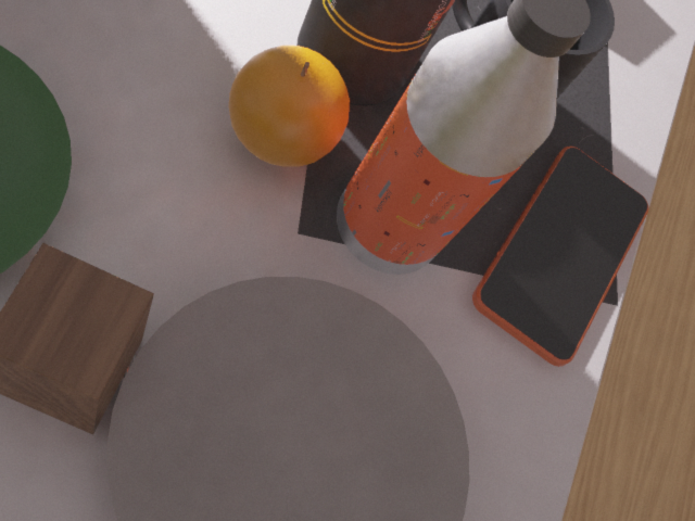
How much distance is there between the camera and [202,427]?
1.423 ft

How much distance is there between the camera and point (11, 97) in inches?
18.30

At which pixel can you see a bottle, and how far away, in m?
(458, 134), 0.378 m

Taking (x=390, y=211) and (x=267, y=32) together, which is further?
(x=267, y=32)

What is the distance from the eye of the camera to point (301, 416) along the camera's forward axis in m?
0.451

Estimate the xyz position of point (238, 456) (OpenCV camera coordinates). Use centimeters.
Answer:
(-5.4, 9.7, 43.3)

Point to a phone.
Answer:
(561, 256)

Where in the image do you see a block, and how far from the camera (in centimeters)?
(70,337), 36.8 centimeters

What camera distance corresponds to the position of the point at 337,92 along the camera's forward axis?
0.472 m

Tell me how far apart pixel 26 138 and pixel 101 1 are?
0.111m

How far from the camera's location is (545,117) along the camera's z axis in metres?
0.382

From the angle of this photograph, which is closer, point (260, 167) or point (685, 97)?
point (260, 167)

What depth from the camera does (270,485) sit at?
432 mm

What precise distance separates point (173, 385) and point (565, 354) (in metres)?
0.226

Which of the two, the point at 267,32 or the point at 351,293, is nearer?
the point at 351,293

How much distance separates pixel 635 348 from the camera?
1.466m

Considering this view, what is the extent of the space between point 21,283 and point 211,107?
183 millimetres

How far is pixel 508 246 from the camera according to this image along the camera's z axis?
524 millimetres

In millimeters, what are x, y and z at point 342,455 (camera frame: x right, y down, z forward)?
(-3, 100, 449)

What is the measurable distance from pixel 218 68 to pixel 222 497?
0.253m
